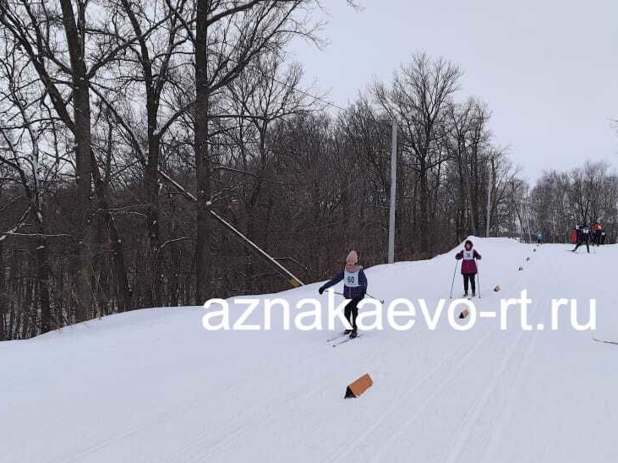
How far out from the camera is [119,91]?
14.0 meters

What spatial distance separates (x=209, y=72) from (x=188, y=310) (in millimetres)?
8017

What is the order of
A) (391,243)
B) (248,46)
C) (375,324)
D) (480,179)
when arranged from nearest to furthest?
(375,324) < (248,46) < (391,243) < (480,179)

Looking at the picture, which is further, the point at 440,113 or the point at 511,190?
the point at 511,190

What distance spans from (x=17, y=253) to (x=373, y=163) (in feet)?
96.7

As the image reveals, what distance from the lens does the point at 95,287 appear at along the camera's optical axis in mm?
14276

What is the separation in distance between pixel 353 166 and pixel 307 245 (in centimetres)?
1103

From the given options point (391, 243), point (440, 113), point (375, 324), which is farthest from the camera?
point (440, 113)

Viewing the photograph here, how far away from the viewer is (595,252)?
23.2 m

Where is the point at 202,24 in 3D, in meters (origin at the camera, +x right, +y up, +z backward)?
(-3.17, 6.32, -14.01)

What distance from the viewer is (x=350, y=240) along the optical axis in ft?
94.6

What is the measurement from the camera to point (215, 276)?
28943 mm

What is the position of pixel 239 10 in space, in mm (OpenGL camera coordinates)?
(-2035, 6750, -13839)

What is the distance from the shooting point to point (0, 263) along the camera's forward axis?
91.8 ft

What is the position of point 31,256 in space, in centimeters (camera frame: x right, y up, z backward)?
(-1338, -125, -2325)

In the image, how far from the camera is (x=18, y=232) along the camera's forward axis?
47.0 ft

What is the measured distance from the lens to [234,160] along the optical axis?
29576mm

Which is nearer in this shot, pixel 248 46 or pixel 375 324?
pixel 375 324

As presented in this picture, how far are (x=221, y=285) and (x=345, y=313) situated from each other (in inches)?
832

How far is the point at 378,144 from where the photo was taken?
44.5m

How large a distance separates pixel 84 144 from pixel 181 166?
1336 centimetres

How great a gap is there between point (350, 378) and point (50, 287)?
11.5 metres
